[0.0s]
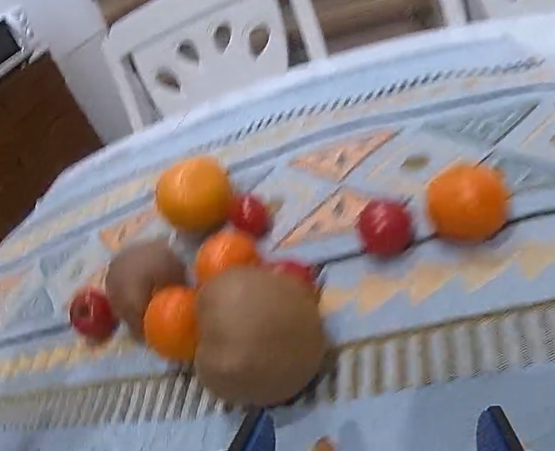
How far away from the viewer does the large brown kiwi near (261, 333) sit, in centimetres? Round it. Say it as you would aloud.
Eighteen centimetres.
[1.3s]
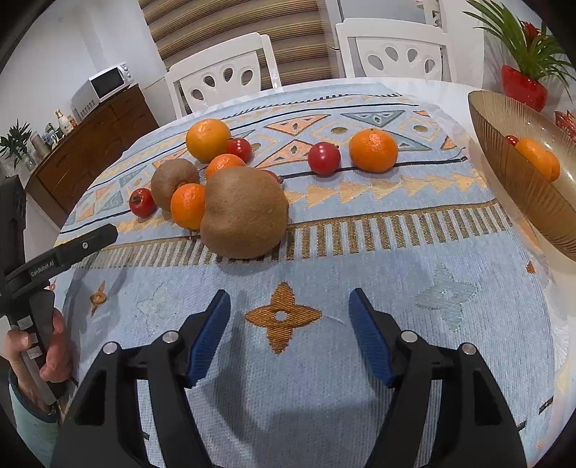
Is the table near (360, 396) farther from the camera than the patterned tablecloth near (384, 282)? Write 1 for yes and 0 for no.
0
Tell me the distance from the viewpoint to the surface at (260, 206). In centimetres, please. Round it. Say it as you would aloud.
Thirteen centimetres.
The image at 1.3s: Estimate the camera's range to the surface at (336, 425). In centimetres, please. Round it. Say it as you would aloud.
Eight centimetres.
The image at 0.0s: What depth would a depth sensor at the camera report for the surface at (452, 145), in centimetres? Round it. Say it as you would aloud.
Twenty-eight centimetres.
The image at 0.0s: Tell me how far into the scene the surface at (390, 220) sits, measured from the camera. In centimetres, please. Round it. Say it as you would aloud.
Twenty-three centimetres.
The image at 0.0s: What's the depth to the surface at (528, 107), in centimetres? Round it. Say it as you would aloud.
Twenty-eight centimetres.
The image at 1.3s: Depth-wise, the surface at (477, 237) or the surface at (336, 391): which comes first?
The surface at (336, 391).
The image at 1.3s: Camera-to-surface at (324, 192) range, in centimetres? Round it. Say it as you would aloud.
Eighteen centimetres.
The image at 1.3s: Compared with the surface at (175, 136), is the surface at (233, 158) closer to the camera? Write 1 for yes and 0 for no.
1
